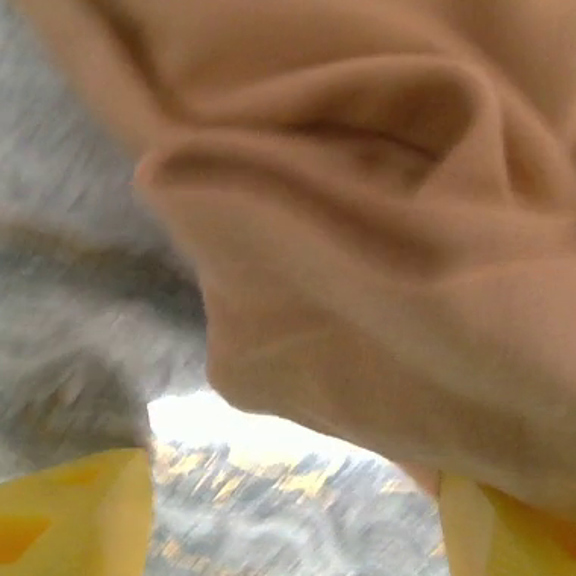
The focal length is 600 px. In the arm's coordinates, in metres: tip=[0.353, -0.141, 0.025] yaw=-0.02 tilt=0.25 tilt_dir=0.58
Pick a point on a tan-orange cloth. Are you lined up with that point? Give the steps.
Tan-orange cloth: pixel (446, 135)
Spot straight below the gripper: (282, 445)
Gap right in the picture ~ 0.021 m
Gap up in the picture ~ 0.052 m
Picture right, in the arm's axes = (cos(yaw), sin(yaw)) = (cos(-0.02), sin(-0.02)) = (1.000, -0.020)
Picture up, in the arm's axes = (-sin(yaw), cos(yaw)) = (0.020, 1.000)
Move = gap right * picture right + gap up * picture up = 0.021 * (1.000, -0.020) + 0.052 * (0.020, 1.000) = (0.022, 0.052) m
New position = tip + move = (0.353, -0.141) + (0.022, 0.052) = (0.375, -0.089) m
Length of the move = sqrt(0.022**2 + 0.052**2) = 0.056 m
Lined up (within 0.02 m)? 0.056 >= 0.02, so no
